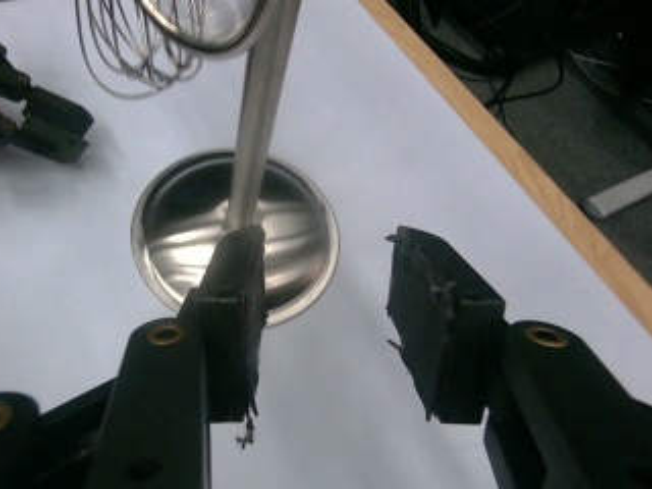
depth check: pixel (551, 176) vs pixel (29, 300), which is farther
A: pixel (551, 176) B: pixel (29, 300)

A

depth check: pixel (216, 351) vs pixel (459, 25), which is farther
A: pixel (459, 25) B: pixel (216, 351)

A

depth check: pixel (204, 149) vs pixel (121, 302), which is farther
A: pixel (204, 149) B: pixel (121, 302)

A

